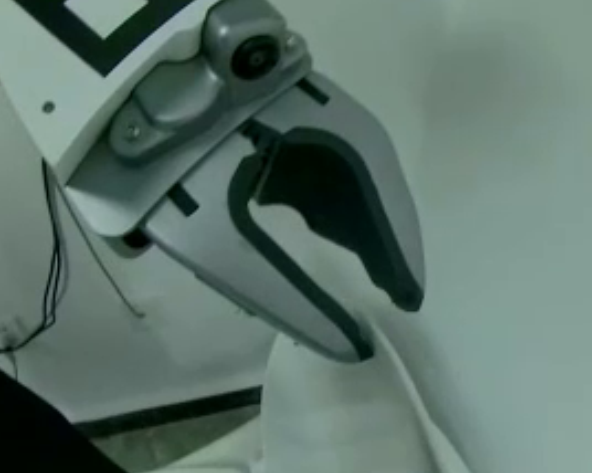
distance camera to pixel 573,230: 30.5 cm
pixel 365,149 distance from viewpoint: 14.5 cm
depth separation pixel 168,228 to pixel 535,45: 24.5 cm
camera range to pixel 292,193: 18.0 cm
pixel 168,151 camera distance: 12.3 cm
